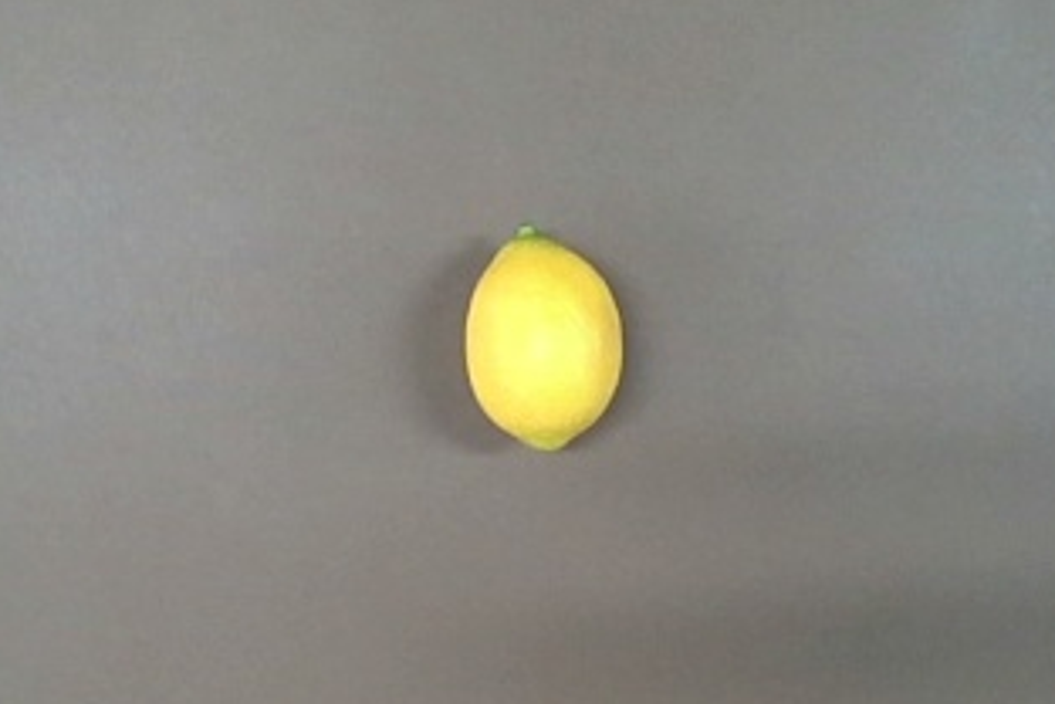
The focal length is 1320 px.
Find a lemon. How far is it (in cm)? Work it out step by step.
Pixel: (546, 340)
Endpoints: (490, 421), (593, 266)
Span in pixels = sqrt((593 - 490)^2 + (421 - 266)^2) = 186 px
Real span: about 7.6 cm
Depth = focal length * real span / span in pixels = 1320 * 7.6 / 186 = 53.9 cm
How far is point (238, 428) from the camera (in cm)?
59.5
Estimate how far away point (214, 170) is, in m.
0.583
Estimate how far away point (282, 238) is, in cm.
58.5
